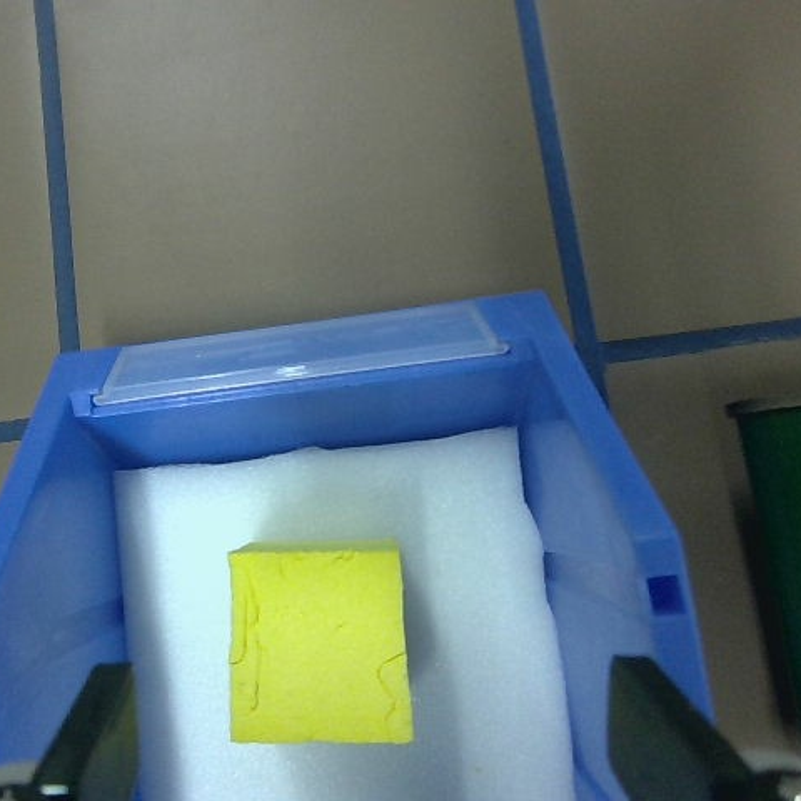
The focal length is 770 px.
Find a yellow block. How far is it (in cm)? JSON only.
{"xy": [319, 638], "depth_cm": 25.2}
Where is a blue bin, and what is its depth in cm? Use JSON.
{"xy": [429, 371], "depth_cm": 28.7}
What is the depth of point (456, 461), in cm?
31.5
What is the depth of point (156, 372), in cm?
30.0
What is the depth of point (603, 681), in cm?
24.9
